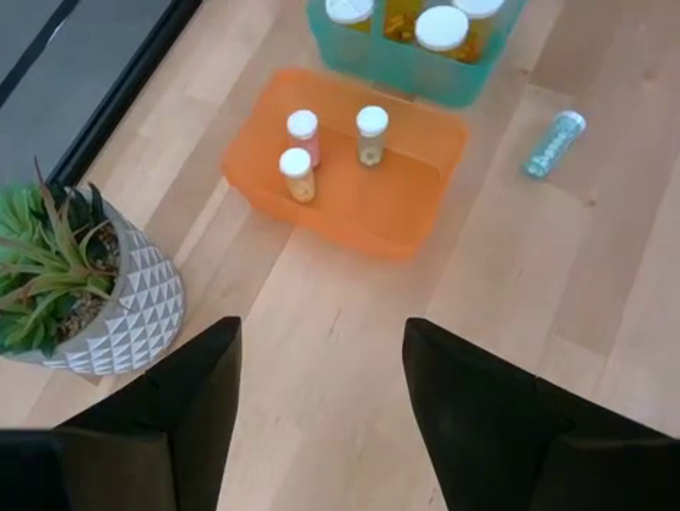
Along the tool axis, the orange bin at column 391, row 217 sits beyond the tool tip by 33.2 centimetres.
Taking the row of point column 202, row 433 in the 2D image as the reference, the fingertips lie above it.
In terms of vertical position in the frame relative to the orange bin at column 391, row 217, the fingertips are further down.
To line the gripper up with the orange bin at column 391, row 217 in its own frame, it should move 9.4 centimetres right and 5.3 centimetres down.
